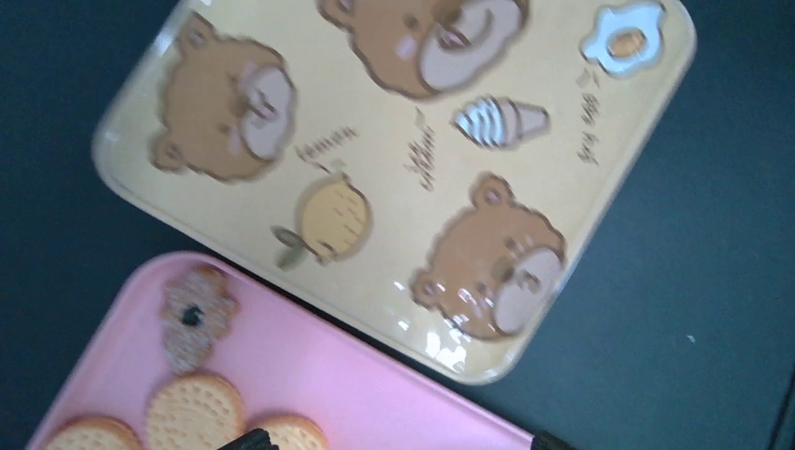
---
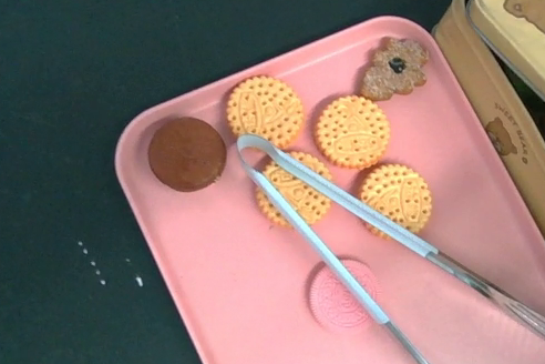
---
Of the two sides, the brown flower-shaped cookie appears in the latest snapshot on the right.
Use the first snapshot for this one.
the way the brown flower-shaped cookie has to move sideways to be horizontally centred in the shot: right.
